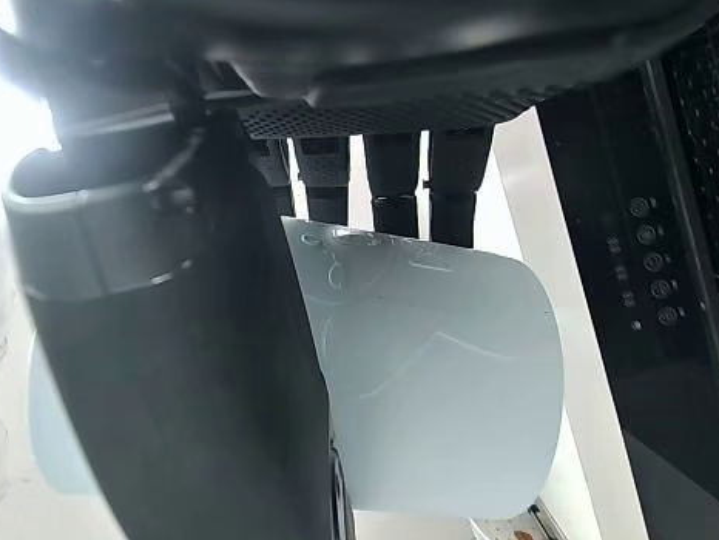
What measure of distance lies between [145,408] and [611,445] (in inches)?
16.05

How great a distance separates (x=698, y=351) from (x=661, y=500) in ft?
0.43

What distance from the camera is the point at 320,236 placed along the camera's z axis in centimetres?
10.7

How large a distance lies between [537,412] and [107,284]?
0.10 metres

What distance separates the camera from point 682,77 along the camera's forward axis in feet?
1.21

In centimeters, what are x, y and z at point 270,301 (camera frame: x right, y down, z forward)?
(-1.2, 0.4, 6.4)

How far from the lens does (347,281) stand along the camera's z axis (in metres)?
0.10

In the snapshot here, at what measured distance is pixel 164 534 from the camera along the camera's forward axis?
6.1 cm

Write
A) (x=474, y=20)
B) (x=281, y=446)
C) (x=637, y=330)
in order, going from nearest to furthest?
(x=474, y=20), (x=281, y=446), (x=637, y=330)

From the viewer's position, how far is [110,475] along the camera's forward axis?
5.7cm

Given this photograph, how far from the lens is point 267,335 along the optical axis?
64 mm

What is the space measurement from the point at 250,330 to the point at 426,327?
0.05 metres

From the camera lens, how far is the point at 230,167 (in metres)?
0.06

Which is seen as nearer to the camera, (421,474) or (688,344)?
(421,474)

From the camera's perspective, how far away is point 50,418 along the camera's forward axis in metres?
0.10

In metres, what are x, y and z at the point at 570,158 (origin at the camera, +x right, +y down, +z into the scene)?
(0.162, -0.087, 0.366)

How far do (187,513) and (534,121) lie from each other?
13.39 inches

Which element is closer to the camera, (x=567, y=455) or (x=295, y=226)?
(x=295, y=226)

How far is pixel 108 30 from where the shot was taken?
1.76 inches

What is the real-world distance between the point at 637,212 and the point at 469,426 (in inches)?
13.54

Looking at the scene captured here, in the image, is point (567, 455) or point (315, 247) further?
point (567, 455)

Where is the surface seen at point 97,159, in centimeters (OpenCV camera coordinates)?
(-2.9, -1.2, 4.9)

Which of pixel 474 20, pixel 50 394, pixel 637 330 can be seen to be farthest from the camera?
pixel 637 330
